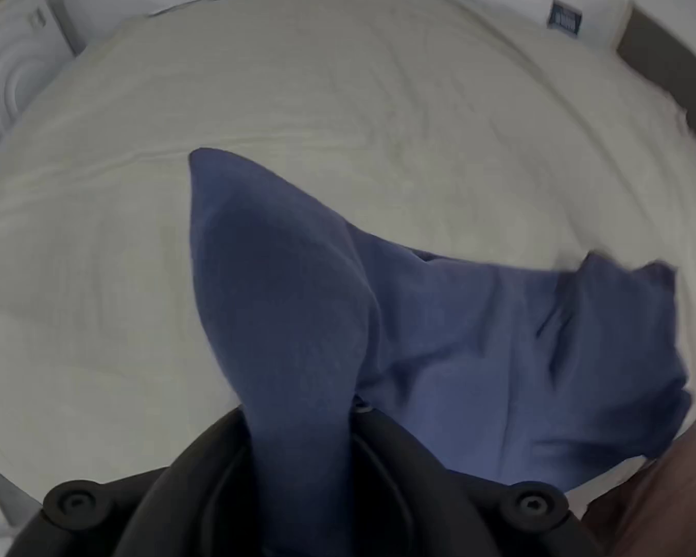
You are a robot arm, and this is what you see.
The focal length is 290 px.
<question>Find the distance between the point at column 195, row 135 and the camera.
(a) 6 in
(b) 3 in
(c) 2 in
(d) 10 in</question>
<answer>d</answer>
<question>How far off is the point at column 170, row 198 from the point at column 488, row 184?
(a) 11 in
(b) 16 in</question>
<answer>a</answer>
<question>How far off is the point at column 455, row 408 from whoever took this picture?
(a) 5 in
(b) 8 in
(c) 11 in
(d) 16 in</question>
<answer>b</answer>
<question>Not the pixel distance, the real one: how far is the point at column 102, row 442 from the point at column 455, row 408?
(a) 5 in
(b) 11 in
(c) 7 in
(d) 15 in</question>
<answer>b</answer>
